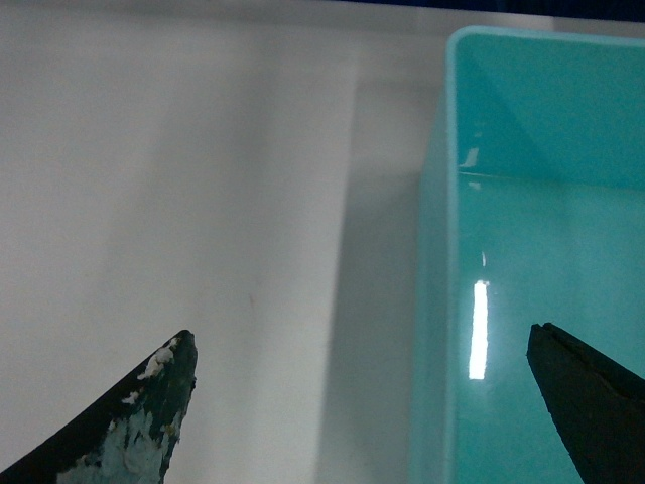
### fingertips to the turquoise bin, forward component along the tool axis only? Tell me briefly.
Roughly 5.6 inches ahead of the tips.

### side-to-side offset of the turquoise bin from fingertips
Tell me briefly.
Approximately 4.4 inches right.

